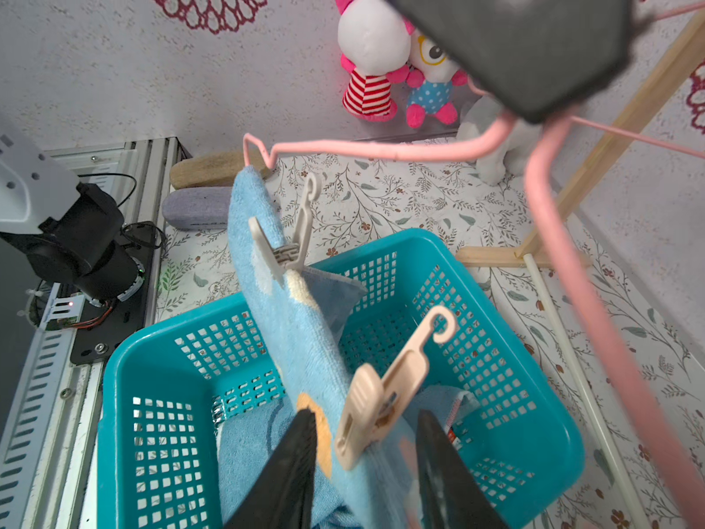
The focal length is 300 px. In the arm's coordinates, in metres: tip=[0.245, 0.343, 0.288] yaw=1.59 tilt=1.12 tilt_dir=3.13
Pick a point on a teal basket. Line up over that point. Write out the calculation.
Teal basket: at (193, 366)
Spot straight below the gripper: (362, 440)
Offset right in the image ≈ -0.171 m
Offset up in the image ≈ 0.089 m
Image right, in the arm's axes = (cos(yaw), sin(yaw)) = (cos(1.59), sin(1.59)) = (-0.019, 1.000)
Image up, in the arm's axes = (-sin(yaw), cos(yaw)) = (-1.000, -0.019)
Move = offset right · image right + offset up · image up = -0.171 · (-0.019, 1.000) + 0.089 · (-1.000, -0.019) = (-0.086, -0.173) m
Target = tip + move = (0.245, 0.343) + (-0.086, -0.173) = (0.159, 0.170) m
Distance to move = √((-0.086)² + (-0.173)²) = 0.193 m
Lined up before the move (within 0.02 m)? 0.193 ≥ 0.02, so no
